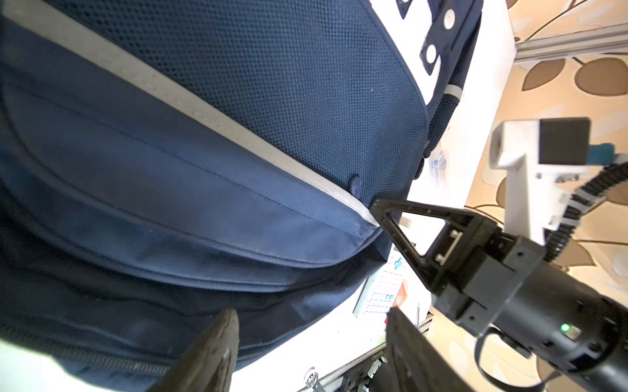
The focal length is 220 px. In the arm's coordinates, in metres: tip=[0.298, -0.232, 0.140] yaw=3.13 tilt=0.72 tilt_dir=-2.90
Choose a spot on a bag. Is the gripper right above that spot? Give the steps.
Bag: pixel (238, 135)
Spot straight below the gripper: (240, 250)
Offset right in the image ≈ 0.004 m
Offset up in the image ≈ 0.070 m
Image right, in the arm's axes = (cos(yaw), sin(yaw)) = (cos(3.13), sin(3.13)) = (-1.000, 0.012)
Image up, in the arm's axes = (-sin(yaw), cos(yaw)) = (-0.012, -1.000)
Move = offset right * image right + offset up * image up = 0.004 * (-1.000, 0.012) + 0.070 * (-0.012, -1.000) = (-0.005, -0.070) m
Goal = tip + move = (0.298, -0.232) + (-0.005, -0.070) = (0.293, -0.302) m
Distance to move = sqrt((-0.005)^2 + (-0.070)^2) = 0.070 m
Lined up (within 0.02 m)? 0.070 >= 0.02, so no
